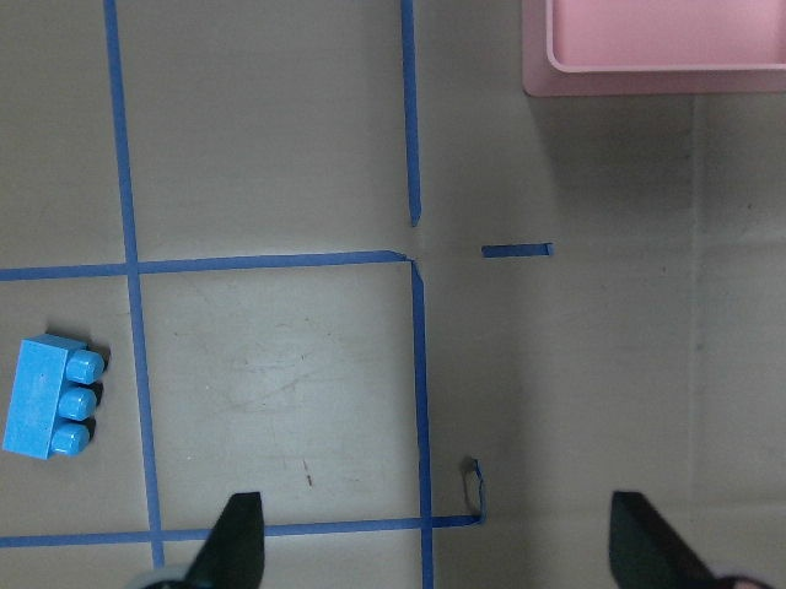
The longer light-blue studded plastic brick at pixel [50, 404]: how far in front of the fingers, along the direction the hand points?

29.9 centimetres in the pointing direction.

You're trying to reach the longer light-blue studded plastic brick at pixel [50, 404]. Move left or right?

Left, judging by the image.

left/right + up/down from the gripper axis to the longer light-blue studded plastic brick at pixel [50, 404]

Go 29.5 centimetres to the left and 6.3 centimetres down.

